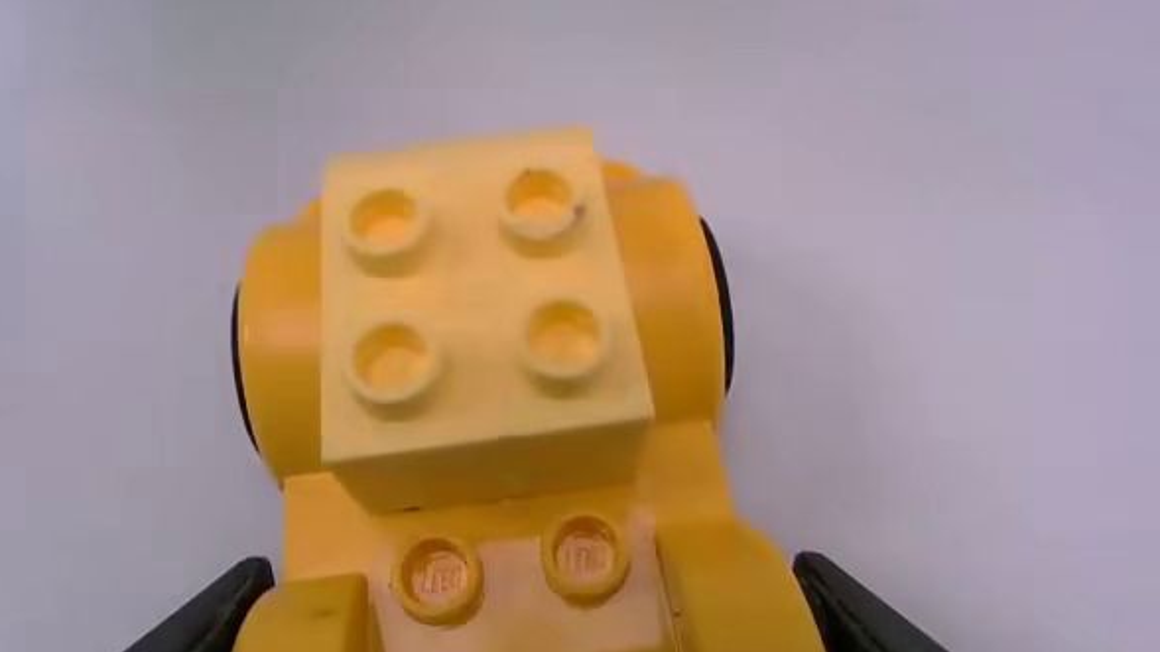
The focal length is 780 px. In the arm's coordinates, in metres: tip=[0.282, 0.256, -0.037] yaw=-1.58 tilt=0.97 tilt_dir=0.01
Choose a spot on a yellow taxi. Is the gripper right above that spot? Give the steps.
Yellow taxi: pixel (489, 300)
Going straight down, the gripper lands at: (537, 601)
Error right in the picture ≈ -0.004 m
Error up in the picture ≈ 0.025 m
Picture right, in the arm's axes = (cos(yaw), sin(yaw)) = (cos(-1.58), sin(-1.58)) = (-0.009, -1.000)
Picture up, in the arm's axes = (-sin(yaw), cos(yaw)) = (1.000, -0.009)
Move = error right · picture right + error up · picture up = -0.004 · (-0.009, -1.000) + 0.025 · (1.000, -0.009) = (0.025, 0.004) m
New position = tip + move = (0.282, 0.256) + (0.025, 0.004) = (0.307, 0.260) m
Distance to move = √(0.025² + 0.004²) = 0.025 m
Lined up (within 0.02 m)? 0.025 ≥ 0.02, so no
